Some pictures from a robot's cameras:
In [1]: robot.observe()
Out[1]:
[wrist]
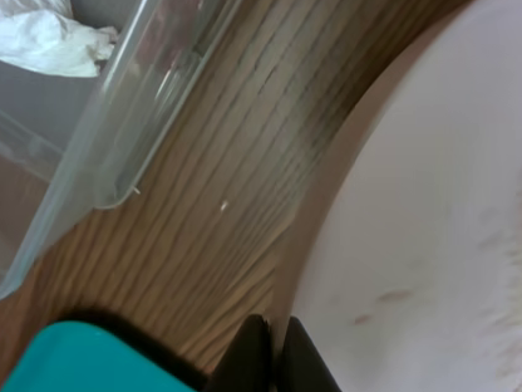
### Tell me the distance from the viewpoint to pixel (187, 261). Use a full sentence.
The camera is separated from pixel (187, 261) by 28.0 cm.

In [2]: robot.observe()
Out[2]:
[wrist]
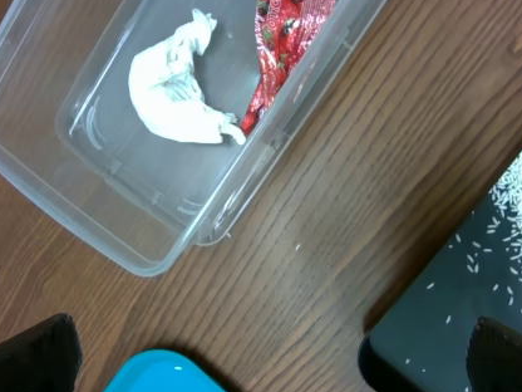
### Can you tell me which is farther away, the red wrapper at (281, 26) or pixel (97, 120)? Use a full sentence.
Of the red wrapper at (281, 26) and pixel (97, 120), the more remote from the camera is pixel (97, 120).

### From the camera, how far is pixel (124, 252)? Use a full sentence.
Looking through the camera, pixel (124, 252) is about 25.3 cm away.

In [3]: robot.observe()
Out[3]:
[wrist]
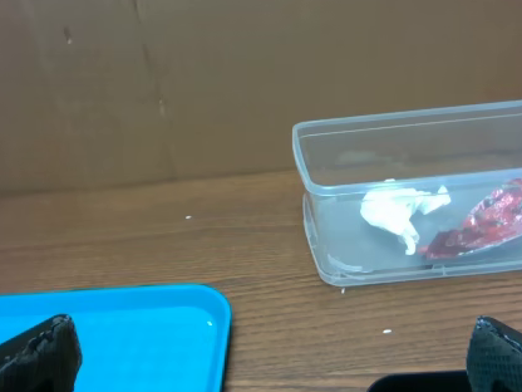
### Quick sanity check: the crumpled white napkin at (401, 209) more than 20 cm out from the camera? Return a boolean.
True

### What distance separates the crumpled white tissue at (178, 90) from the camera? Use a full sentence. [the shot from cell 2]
Measured from the camera, the crumpled white tissue at (178, 90) is 31.2 cm away.

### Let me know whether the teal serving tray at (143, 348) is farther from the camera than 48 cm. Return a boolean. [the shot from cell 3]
False

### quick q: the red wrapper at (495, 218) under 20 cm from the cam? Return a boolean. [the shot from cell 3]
False

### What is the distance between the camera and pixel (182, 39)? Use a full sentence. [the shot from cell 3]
Along the camera's viewing axis, pixel (182, 39) is 54.7 cm out.

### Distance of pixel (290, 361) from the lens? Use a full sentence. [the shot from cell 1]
The z-distance from the camera to pixel (290, 361) is 7.1 cm.

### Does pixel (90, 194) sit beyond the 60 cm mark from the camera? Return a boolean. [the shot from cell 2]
False

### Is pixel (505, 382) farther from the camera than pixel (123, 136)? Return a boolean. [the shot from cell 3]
False

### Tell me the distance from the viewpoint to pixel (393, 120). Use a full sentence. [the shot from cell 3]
The camera is separated from pixel (393, 120) by 48.1 cm.

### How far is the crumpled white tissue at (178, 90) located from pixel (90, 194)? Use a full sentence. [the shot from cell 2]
Between the crumpled white tissue at (178, 90) and pixel (90, 194), the distance is 12.4 cm.

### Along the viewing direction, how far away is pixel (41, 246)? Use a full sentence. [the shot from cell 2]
The camera sees pixel (41, 246) at a depth of 38.5 cm.

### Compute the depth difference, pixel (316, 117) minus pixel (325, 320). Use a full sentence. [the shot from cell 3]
The depth of pixel (316, 117) exceeds that of pixel (325, 320) by 24.6 cm.

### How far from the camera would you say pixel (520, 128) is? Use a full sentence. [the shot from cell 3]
From the look of it, pixel (520, 128) is 48.3 cm from the camera.

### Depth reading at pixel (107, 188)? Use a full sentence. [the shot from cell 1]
The depth of pixel (107, 188) is 25.3 cm.

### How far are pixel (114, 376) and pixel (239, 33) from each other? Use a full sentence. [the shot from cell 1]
The direct distance between pixel (114, 376) and pixel (239, 33) works out to 27.3 cm.

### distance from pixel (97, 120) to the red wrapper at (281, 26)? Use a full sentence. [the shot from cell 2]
The direct distance between pixel (97, 120) and the red wrapper at (281, 26) works out to 18.1 cm.

